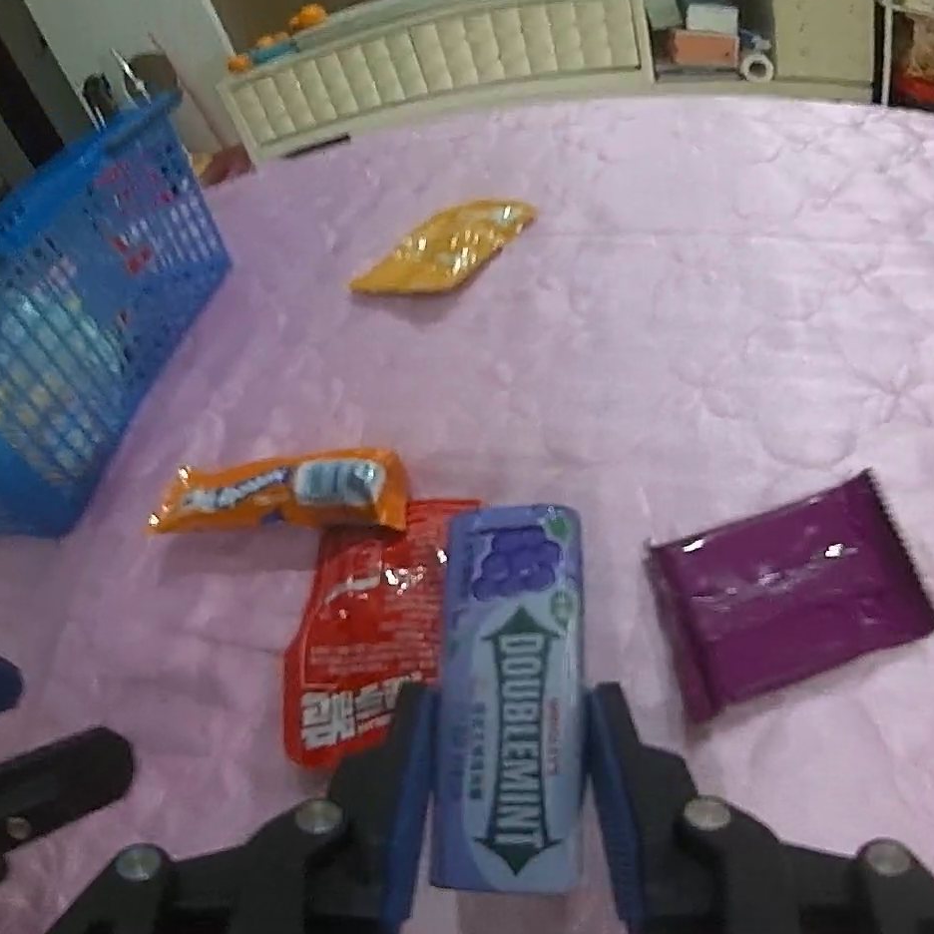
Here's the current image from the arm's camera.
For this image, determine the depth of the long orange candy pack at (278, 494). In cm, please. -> approx. 19.3 cm
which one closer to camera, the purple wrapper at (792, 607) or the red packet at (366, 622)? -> the purple wrapper
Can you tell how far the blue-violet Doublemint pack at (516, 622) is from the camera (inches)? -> approx. 4.6 in
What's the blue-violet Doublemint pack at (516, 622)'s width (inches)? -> approx. 1.1 in
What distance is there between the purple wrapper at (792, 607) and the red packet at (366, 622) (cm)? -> approx. 12.0 cm
